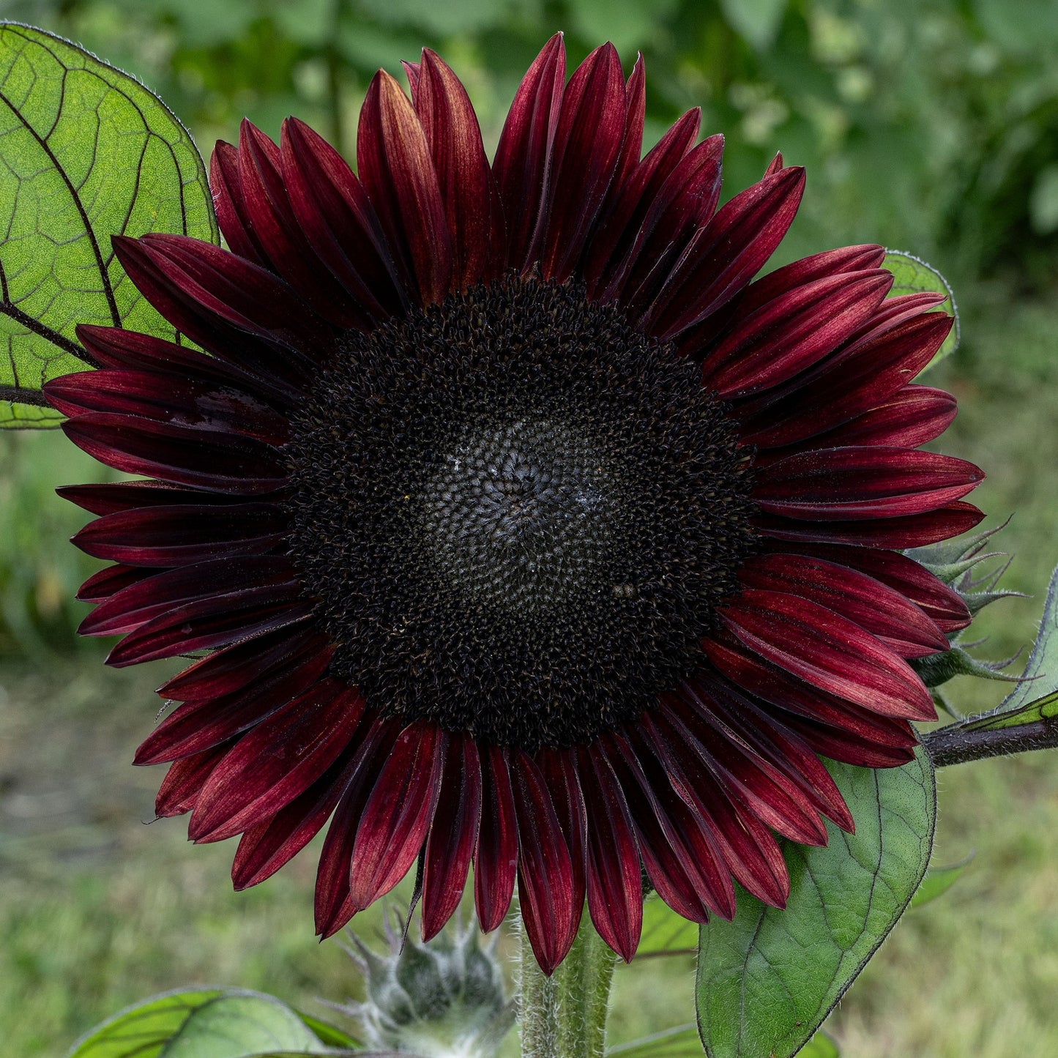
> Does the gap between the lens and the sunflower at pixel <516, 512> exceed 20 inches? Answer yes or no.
No
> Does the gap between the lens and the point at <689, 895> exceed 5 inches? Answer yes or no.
Yes
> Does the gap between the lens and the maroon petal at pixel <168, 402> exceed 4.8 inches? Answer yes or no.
Yes
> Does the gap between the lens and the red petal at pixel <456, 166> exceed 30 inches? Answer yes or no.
No
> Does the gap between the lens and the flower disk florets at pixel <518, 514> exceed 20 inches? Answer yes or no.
No
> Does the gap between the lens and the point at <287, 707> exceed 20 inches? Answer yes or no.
No
